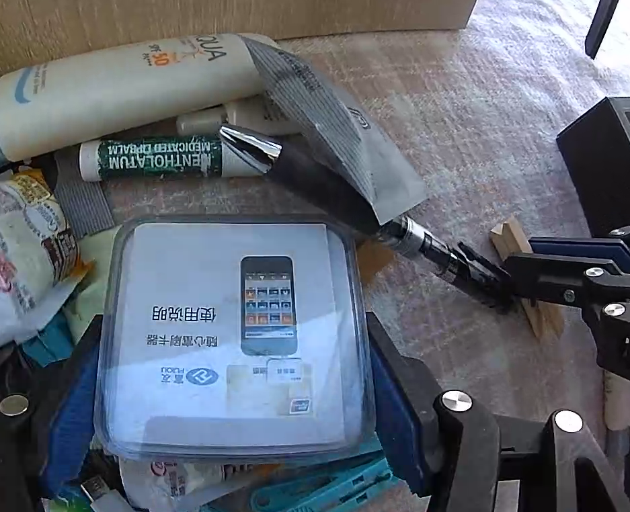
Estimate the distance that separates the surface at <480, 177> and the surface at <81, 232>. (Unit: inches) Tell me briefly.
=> approx 6.4 inches
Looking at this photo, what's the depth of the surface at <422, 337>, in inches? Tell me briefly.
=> Approximately 5.9 inches.
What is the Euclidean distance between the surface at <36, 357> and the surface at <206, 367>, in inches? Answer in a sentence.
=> I'd say 2.3 inches.
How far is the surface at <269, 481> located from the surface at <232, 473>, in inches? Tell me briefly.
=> About 0.8 inches, straight-line.
